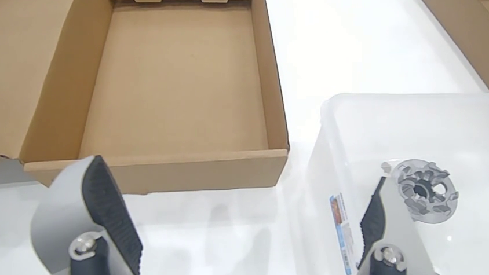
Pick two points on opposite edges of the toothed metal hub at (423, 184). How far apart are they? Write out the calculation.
Physical size: about 5.7 cm
Edge pixels: (412, 160), (442, 222)
Size in pixels = sqrt((442 - 412)^2 + (222 - 160)^2) = 69 px
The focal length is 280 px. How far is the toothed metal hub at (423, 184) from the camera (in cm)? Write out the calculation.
Distance = focal length * physical size / size in pixels = 280 * 5.7 / 69 = 23.1 cm
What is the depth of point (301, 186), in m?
0.287
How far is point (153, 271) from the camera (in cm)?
24.9
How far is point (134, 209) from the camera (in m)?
0.273
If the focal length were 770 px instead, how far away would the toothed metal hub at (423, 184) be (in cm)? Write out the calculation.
Distance = focal length * physical size / size in pixels = 770 * 5.7 / 69 = 63.6 cm
